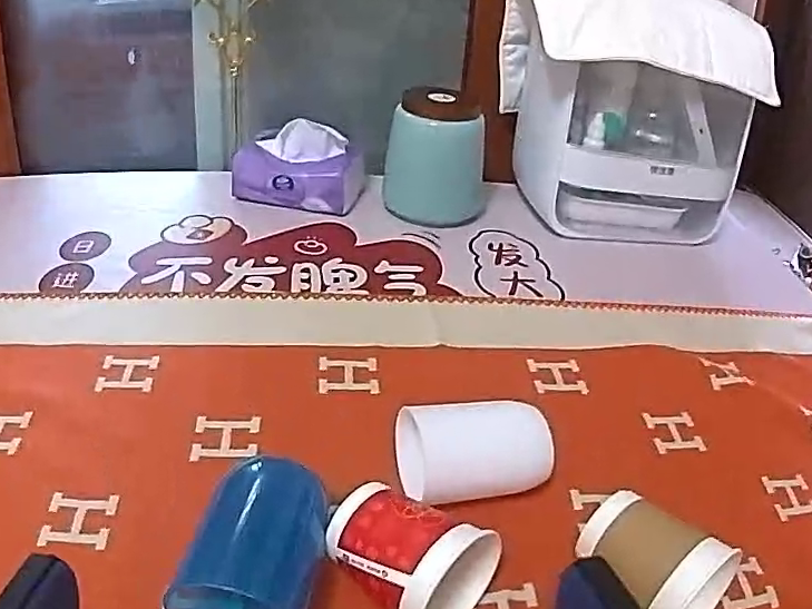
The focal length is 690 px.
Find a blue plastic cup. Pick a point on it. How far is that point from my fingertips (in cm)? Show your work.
Where the fingertips would meet: pixel (318, 546), depth: about 13.1 cm
Blue plastic cup: pixel (241, 590), depth: about 32.7 cm
Forward = object depth - fingertip depth = 32.7 - 13.1 = 19.6 cm
Right of the fingertips: about -3.9 cm
Down from the fingertips: about 7.6 cm
Straight-line distance = sqrt(forward^2 + right^2 + down^2) = sqrt(19.6^2 + (-3.9)^2 + 7.6^2) = 21.4 cm
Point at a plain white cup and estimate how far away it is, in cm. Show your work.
Position in the image: (458, 449)
Opposite edges: (471, 402), (479, 498)
Apparent size = sqrt((479 - 471)^2 + (498 - 402)^2) = 96 px
Actual size: about 6.3 cm
Distance = focal length * actual size / apparent size = 690 * 6.3 / 96 = 45.3 cm
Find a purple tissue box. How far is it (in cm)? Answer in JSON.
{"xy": [328, 183], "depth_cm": 76.7}
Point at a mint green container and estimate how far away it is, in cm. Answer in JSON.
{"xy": [433, 183], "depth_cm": 74.5}
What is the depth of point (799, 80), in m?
2.721
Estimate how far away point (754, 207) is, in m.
2.930
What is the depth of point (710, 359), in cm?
59.2
